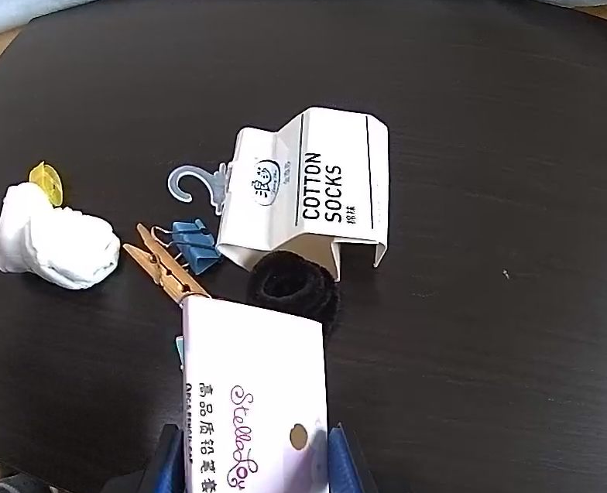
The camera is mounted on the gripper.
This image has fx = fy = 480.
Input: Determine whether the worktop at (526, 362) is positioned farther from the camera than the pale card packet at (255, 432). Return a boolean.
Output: true
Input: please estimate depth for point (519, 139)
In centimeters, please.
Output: 23.5 centimeters
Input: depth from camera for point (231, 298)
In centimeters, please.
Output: 20.3 centimeters
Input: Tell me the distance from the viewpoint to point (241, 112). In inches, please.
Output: 10.5 inches
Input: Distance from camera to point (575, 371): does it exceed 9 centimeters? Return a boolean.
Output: true
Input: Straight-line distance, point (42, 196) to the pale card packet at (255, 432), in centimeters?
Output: 18.5 centimeters
